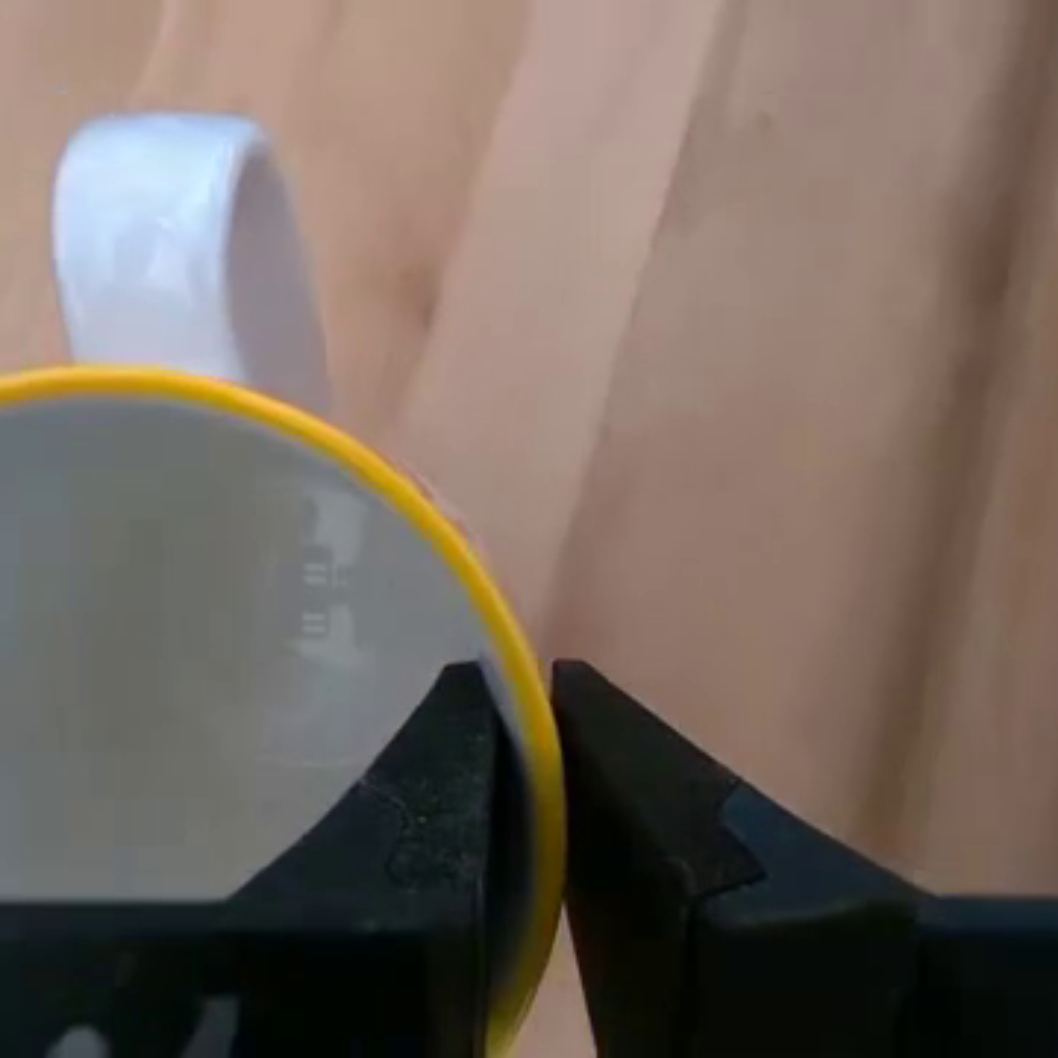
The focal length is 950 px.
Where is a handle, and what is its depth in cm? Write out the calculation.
Position in the image: (180, 260)
Edge pixels: (191, 116), (191, 371)
Apparent span = 371 - 116 = 255 px
True span ≈ 2.4 cm
Distance = focal length · true span / apparent span = 950 · 2.4 / 255 = 8.9 cm
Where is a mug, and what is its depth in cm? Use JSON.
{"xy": [86, 618], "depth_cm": 11.3}
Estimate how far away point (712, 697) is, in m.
0.212
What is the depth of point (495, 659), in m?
0.085
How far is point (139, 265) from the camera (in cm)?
8.7
